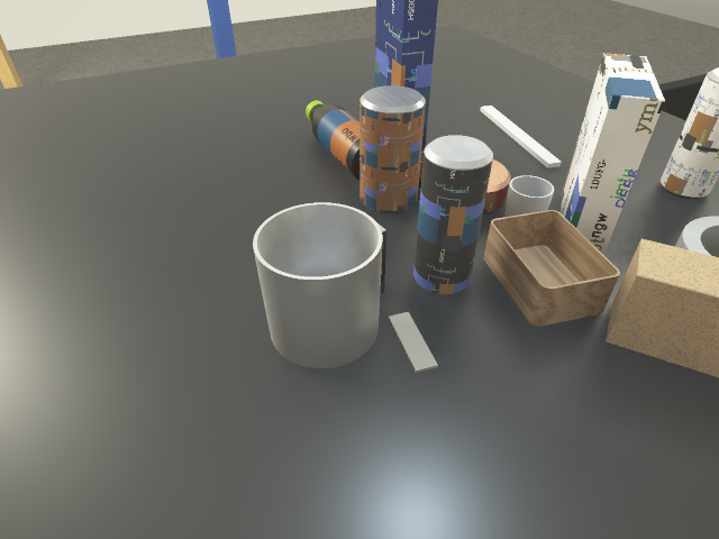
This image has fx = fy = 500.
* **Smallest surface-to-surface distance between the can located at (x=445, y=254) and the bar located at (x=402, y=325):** 32 mm
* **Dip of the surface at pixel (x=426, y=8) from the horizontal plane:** 90 degrees
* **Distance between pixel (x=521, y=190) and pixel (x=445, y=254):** 184 mm
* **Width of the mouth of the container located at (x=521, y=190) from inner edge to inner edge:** 42 mm
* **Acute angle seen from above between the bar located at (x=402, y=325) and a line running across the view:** 72 degrees
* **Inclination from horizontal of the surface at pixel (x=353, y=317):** 89 degrees
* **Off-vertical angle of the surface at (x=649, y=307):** 0 degrees
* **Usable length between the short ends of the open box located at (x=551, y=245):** 98 mm
